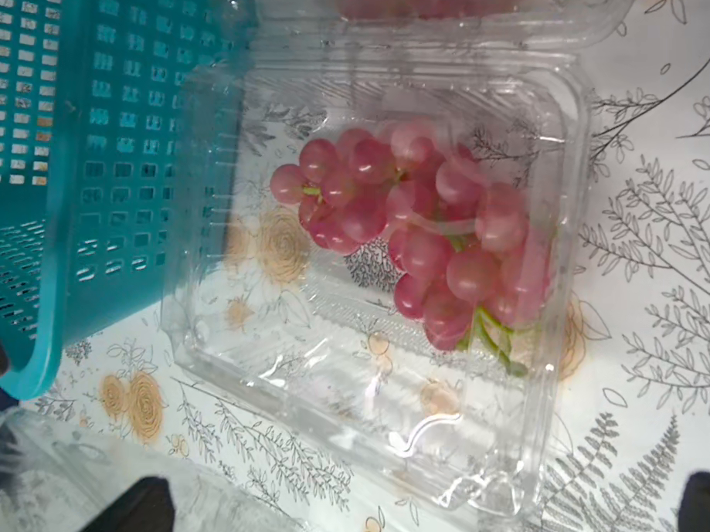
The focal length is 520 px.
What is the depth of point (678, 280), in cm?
18.1
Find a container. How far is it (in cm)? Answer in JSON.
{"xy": [286, 322], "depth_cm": 28.4}
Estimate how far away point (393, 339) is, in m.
0.246
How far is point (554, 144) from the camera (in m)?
0.204
